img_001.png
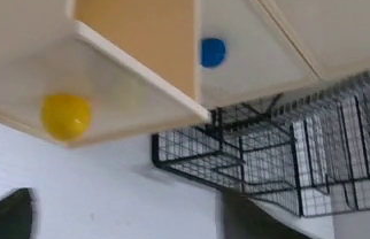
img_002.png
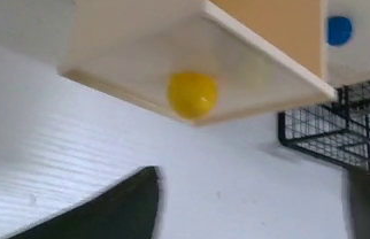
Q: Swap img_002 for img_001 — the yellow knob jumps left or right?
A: Left.
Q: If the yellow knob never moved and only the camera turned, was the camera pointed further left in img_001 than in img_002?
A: No.
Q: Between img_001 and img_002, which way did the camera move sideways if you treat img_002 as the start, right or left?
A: Right.
